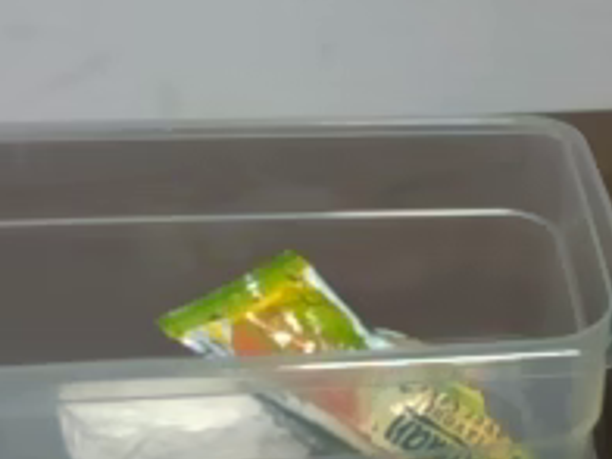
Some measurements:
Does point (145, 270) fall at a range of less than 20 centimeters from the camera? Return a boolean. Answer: false
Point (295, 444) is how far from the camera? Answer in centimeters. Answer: 25.0 centimeters
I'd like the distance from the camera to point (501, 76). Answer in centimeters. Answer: 59.2 centimeters
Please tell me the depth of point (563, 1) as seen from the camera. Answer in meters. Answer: 0.570 meters
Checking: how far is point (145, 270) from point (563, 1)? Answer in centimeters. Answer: 31.5 centimeters
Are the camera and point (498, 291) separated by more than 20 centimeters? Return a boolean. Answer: true
